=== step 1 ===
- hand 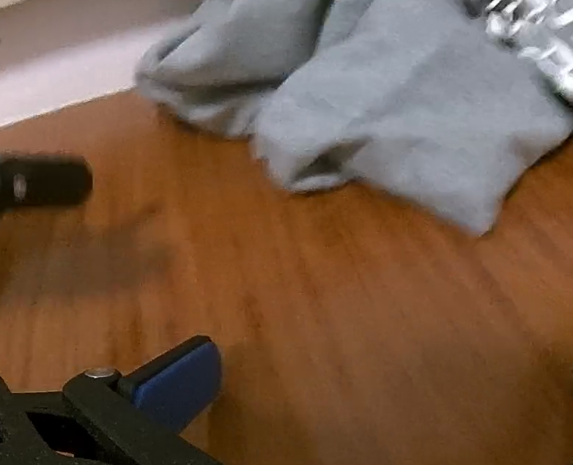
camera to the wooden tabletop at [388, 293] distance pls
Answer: It's roughly 6.8 in from the lens.
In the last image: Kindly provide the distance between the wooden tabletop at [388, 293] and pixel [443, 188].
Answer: Estimated: 2.0 in.
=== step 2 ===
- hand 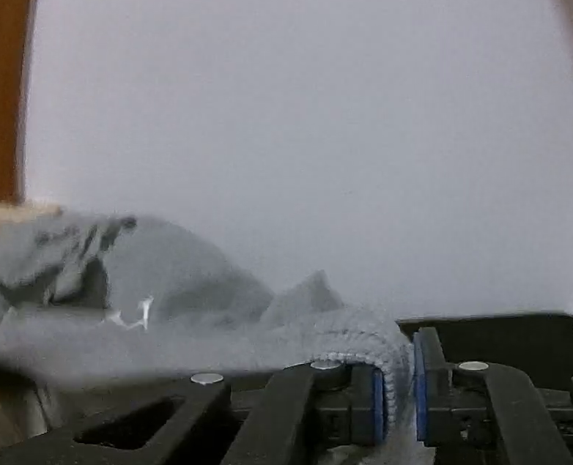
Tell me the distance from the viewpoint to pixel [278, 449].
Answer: Around 2.8 in.
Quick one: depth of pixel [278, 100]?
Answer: It's 17.5 in away.
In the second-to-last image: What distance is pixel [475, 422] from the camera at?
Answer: Maybe 5.1 in.
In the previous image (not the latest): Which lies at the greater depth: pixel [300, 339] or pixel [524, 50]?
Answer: pixel [524, 50]
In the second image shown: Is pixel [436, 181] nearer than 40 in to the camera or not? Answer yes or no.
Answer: Yes
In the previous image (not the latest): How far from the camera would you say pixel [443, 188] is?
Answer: Close to 7.7 in.
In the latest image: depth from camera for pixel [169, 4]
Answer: It's about 15.5 in away.
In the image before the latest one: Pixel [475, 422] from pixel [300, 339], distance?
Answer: About 2.3 in apart.
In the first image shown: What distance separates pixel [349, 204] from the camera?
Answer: It's about 8.4 in away.
